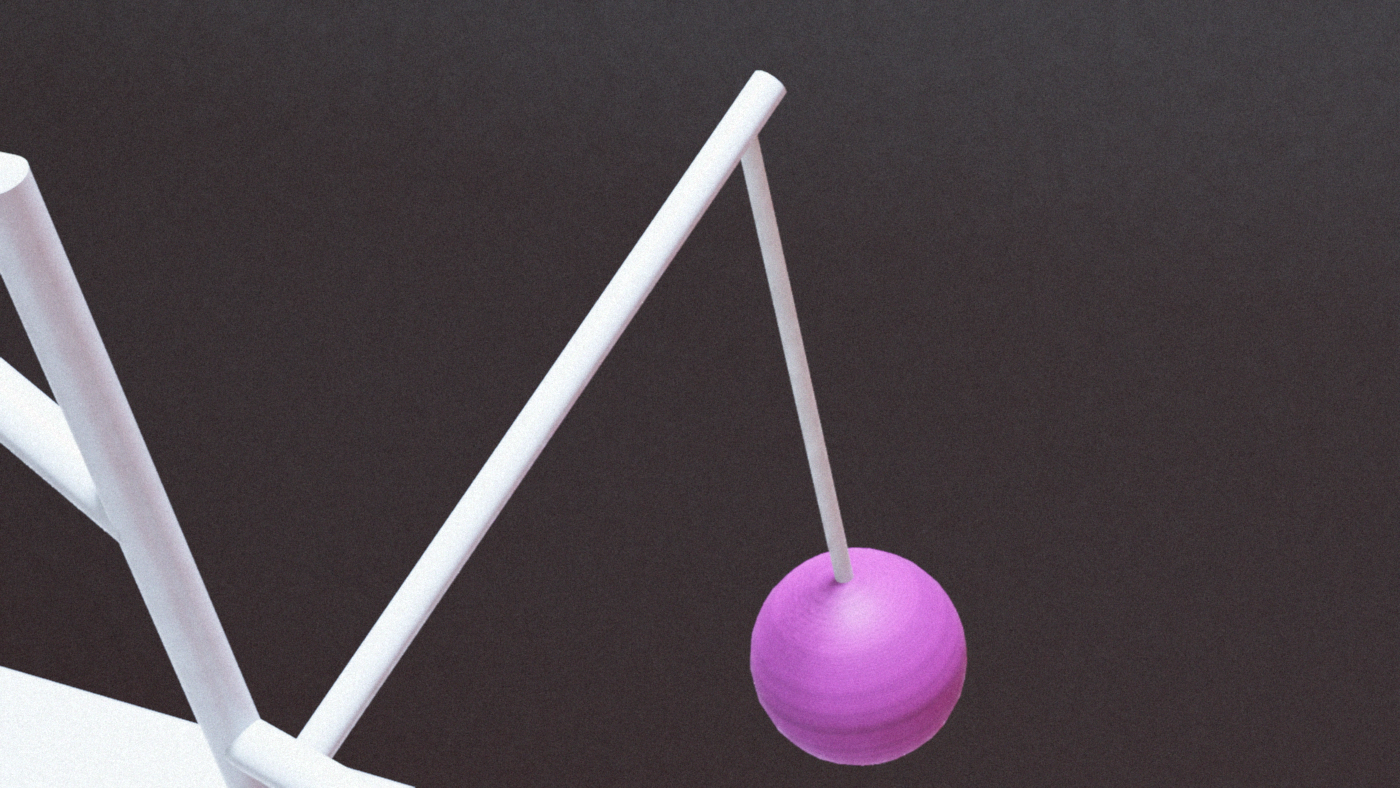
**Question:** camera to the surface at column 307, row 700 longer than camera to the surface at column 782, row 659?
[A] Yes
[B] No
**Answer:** [A] Yes

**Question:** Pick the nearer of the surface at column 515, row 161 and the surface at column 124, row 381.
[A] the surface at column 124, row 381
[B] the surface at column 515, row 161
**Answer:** [B] the surface at column 515, row 161

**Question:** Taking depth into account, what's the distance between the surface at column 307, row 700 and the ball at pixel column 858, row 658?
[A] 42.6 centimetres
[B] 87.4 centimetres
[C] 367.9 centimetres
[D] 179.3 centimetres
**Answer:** [B] 87.4 centimetres

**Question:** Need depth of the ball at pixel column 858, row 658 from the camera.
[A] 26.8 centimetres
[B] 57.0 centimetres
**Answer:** [B] 57.0 centimetres

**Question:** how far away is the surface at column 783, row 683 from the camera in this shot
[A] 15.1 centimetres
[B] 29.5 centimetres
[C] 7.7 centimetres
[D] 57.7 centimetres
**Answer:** [D] 57.7 centimetres

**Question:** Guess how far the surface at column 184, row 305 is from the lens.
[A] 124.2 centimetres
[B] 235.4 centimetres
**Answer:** [A] 124.2 centimetres

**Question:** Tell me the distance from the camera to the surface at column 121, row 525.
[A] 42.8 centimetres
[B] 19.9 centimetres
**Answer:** [A] 42.8 centimetres

